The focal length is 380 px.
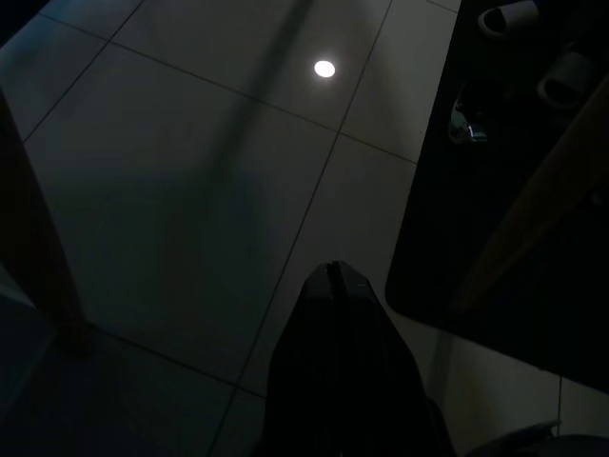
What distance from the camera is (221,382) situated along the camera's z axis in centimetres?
64.8

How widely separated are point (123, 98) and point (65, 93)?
0.12m

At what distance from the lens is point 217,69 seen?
896 millimetres

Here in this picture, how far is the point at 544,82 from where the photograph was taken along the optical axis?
1029 mm

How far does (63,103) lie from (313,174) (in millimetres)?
559

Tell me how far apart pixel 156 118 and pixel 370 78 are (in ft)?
1.73

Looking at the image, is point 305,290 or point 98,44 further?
point 98,44

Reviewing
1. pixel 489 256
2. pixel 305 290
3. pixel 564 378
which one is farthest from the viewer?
pixel 564 378

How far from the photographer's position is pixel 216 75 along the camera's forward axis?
0.89 m

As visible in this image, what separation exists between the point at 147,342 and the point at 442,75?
94.7 cm

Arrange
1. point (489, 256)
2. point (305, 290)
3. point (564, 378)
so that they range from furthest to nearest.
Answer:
point (564, 378)
point (489, 256)
point (305, 290)

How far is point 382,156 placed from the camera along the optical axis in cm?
87.8

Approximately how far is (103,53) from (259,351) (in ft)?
2.47

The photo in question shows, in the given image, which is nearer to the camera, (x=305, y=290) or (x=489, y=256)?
(x=305, y=290)

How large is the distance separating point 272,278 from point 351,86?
52.8 centimetres

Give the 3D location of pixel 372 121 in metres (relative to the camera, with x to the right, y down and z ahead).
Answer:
(0.165, -0.261, 0.912)

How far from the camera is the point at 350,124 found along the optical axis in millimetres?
898

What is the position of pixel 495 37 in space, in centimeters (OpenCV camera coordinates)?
(56.1, -56.4, 110.4)

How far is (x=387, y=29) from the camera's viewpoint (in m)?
1.04

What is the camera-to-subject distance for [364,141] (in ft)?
2.91

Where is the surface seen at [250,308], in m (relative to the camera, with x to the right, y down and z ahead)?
(-0.098, 0.145, 0.702)

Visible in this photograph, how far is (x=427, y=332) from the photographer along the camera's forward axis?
0.74m

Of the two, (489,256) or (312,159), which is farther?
(312,159)
